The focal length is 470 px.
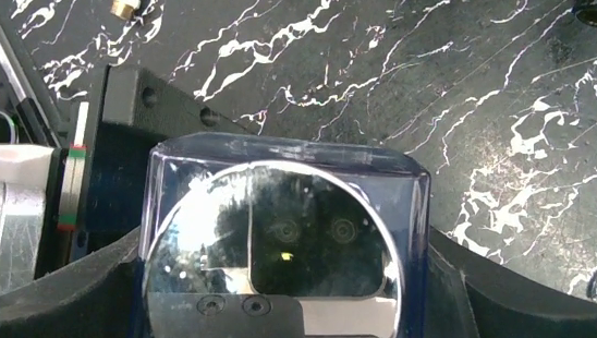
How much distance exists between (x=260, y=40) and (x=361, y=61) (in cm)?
9.4

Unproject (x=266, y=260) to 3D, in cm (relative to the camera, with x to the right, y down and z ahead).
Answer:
(-0.7, 1.8, 9.7)

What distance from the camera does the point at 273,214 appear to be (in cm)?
9.7

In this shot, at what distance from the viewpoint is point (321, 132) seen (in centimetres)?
38.5

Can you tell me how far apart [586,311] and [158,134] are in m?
0.15

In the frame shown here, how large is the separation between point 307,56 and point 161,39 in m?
0.15

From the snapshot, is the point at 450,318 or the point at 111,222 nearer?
the point at 450,318

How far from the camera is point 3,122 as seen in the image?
1.619 ft

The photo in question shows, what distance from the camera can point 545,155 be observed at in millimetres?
328

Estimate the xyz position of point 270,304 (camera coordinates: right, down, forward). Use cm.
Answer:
(-0.6, 2.7, 9.5)

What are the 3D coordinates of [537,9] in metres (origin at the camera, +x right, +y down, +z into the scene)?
(0.172, -0.115, 0.336)

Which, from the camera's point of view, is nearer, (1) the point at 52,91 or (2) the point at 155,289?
(2) the point at 155,289

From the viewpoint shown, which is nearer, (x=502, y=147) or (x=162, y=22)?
(x=502, y=147)

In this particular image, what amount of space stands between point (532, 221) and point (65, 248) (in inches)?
11.51

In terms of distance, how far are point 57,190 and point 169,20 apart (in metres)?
0.33

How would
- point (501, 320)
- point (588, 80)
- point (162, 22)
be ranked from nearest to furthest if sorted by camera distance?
point (501, 320)
point (588, 80)
point (162, 22)

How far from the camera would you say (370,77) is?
37.5cm

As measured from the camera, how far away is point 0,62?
0.53 metres

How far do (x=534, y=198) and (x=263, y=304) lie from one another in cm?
28.9

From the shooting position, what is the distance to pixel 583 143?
1.051 feet

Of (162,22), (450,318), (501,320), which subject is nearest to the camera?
(501,320)

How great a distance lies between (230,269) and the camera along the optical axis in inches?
3.80

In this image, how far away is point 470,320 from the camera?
7.8 cm
